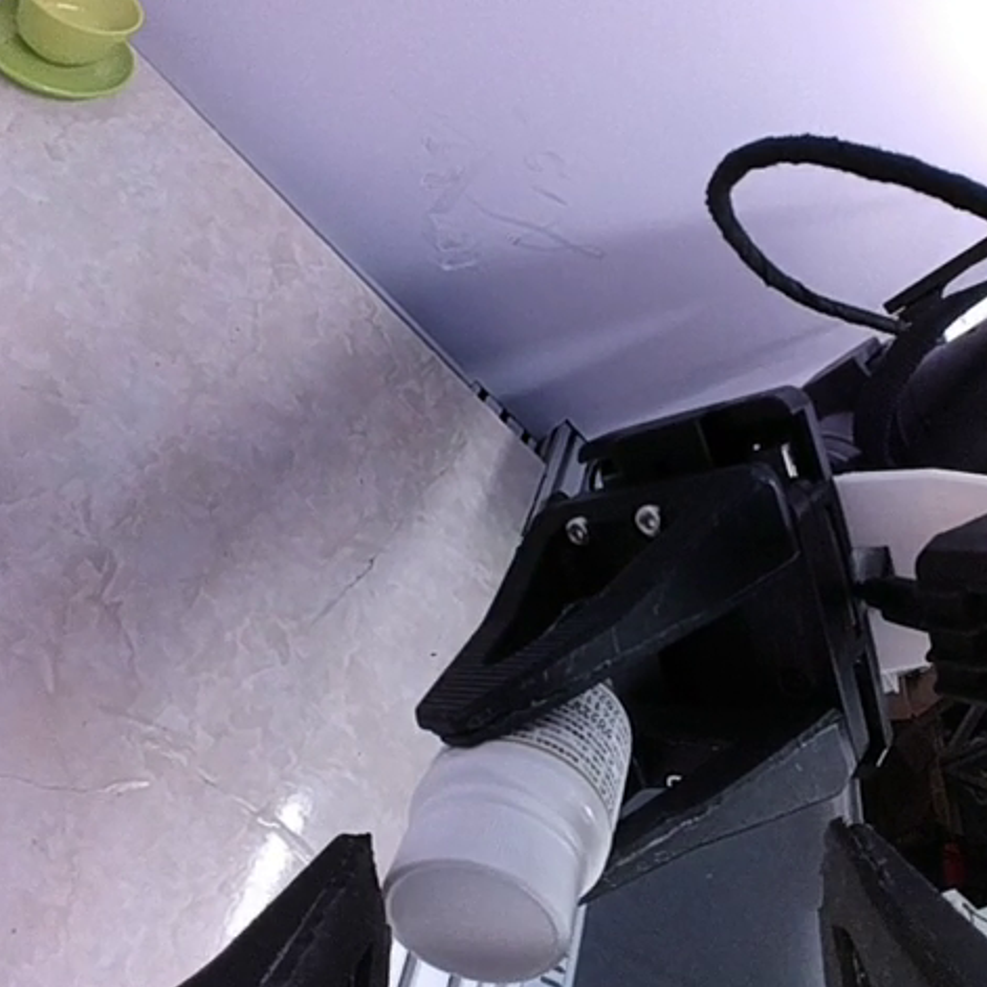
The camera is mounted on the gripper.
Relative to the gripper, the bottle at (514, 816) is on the left.
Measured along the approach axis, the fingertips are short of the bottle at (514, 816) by 0.7cm.
